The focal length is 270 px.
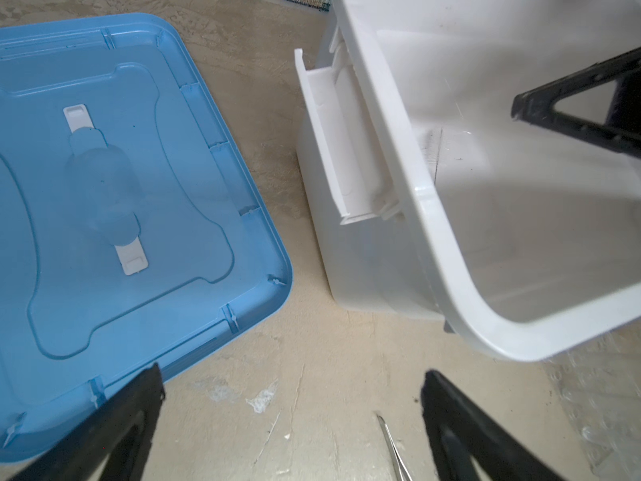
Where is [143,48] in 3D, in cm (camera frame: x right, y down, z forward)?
(-19.5, -19.7, 26.9)

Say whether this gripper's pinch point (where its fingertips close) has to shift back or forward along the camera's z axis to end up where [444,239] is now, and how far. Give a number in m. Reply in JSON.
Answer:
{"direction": "forward", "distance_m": 0.019}

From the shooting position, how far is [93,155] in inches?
8.76

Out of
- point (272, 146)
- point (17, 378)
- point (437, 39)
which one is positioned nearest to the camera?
point (17, 378)

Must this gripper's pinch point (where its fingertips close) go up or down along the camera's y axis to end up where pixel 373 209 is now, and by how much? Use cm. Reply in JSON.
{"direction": "up", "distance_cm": 6.3}

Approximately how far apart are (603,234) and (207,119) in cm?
42.3

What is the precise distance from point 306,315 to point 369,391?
89 millimetres

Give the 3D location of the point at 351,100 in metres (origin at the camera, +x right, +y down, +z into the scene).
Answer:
(0.015, -0.069, 0.141)

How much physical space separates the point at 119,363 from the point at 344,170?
8.41 inches

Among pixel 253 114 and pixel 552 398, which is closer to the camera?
pixel 253 114

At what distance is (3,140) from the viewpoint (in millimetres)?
202

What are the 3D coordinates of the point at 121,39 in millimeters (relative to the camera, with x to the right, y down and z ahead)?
(-215, -205, 263)

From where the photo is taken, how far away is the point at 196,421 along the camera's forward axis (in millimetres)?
208

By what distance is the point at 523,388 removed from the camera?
32.6cm

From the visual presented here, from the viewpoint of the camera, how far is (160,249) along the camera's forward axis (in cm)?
22.4

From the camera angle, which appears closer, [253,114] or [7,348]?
[7,348]

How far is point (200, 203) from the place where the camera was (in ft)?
0.808

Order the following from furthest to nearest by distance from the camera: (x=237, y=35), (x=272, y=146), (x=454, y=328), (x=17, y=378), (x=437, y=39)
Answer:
1. (x=237, y=35)
2. (x=272, y=146)
3. (x=437, y=39)
4. (x=17, y=378)
5. (x=454, y=328)

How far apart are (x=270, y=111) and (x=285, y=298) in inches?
8.07

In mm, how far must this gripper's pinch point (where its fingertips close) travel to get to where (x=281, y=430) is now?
169

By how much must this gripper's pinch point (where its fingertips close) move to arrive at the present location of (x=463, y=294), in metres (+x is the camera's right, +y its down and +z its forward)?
(0.065, -0.029, 0.015)

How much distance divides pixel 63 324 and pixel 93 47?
261 mm

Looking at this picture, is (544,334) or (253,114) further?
(253,114)

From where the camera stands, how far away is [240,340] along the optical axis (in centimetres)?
23.5

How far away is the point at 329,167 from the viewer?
13.1 centimetres

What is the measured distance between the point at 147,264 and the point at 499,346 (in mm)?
240

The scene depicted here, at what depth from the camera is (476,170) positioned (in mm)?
394
